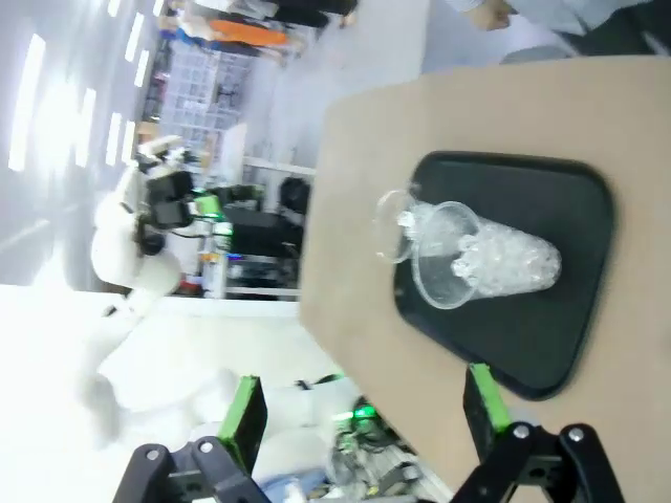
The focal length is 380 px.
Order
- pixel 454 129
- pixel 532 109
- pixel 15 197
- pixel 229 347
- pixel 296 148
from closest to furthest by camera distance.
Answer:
1. pixel 532 109
2. pixel 454 129
3. pixel 229 347
4. pixel 15 197
5. pixel 296 148

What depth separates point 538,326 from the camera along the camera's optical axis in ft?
1.318

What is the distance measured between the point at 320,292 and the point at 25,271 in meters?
3.037

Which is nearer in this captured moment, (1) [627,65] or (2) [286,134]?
(1) [627,65]

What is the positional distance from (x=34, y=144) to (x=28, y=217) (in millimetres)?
659

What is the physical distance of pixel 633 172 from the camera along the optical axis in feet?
0.926

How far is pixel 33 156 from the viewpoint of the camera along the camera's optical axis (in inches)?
101.46

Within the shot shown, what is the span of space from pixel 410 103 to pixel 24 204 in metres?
3.371

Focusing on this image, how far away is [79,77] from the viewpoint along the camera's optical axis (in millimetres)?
3049

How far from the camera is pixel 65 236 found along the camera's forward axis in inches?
132.08

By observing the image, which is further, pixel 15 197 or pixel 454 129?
pixel 15 197

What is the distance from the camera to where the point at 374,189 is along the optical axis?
0.845m

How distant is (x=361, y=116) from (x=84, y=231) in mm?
4057

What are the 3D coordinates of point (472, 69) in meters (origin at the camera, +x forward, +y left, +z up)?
(0.512, -0.222, 0.300)

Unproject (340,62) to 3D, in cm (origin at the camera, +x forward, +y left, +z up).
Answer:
(314.7, -10.1, 182.7)

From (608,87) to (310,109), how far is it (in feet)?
12.385

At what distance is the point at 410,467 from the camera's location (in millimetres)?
722

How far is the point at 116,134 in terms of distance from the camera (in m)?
4.201

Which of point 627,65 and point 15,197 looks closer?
point 627,65

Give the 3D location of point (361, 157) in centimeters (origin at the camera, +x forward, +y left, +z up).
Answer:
(91.4, -7.9, 26.1)

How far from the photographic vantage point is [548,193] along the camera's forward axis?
39.1cm

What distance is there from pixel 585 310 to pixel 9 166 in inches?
139.78

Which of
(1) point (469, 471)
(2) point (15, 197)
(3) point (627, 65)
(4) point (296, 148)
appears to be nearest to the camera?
(3) point (627, 65)
